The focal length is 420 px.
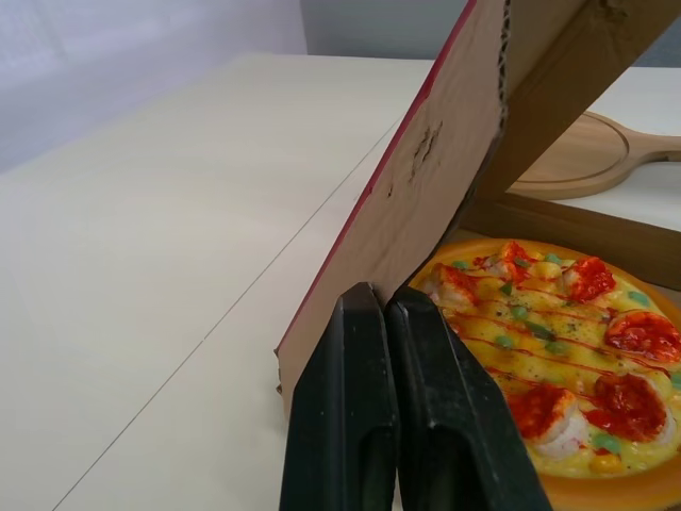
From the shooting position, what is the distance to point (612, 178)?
0.346 meters

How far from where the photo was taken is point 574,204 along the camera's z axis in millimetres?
339

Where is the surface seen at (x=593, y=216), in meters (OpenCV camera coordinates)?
(0.162, -0.025, 0.268)

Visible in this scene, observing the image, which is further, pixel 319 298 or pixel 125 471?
pixel 125 471

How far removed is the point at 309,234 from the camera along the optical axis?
339mm

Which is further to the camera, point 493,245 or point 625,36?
point 493,245

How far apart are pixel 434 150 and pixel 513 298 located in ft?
0.612

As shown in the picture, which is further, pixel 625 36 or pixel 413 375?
pixel 625 36

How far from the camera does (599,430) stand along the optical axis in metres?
0.178

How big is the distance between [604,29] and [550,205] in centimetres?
12.5

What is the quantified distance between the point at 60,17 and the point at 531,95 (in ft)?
2.099

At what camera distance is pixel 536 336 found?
0.734 feet

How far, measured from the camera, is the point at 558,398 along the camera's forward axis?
0.182 m

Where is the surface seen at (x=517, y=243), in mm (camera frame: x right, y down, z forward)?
(118, -8, 280)

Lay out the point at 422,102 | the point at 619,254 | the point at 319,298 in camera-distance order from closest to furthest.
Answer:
the point at 422,102 → the point at 319,298 → the point at 619,254

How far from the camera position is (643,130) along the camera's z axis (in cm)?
41.1

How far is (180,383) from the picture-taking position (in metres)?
0.243

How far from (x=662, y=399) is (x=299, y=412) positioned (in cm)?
19.6

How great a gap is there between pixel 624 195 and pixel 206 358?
0.343 m

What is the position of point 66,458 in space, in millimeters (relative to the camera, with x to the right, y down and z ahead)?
(-142, 105, 215)

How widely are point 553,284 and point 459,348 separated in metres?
0.209

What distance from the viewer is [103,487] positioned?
0.663ft

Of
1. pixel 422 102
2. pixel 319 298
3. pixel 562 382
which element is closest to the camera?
pixel 422 102
